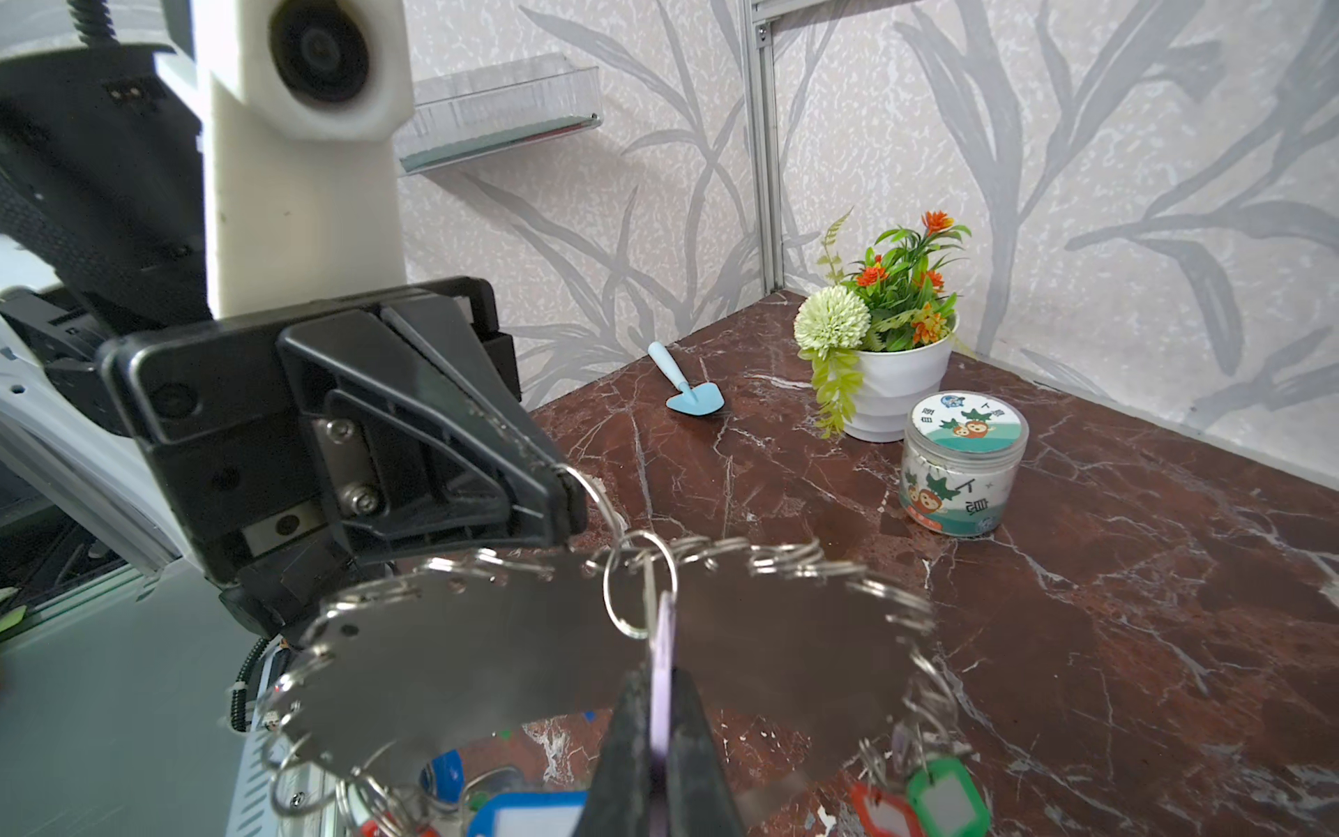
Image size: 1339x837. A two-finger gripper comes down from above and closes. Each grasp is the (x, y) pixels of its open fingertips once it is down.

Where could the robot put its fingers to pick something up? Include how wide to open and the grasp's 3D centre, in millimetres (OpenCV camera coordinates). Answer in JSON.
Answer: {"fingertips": [[900, 442], [1024, 465]], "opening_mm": 90, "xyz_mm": [260, 25, 400]}

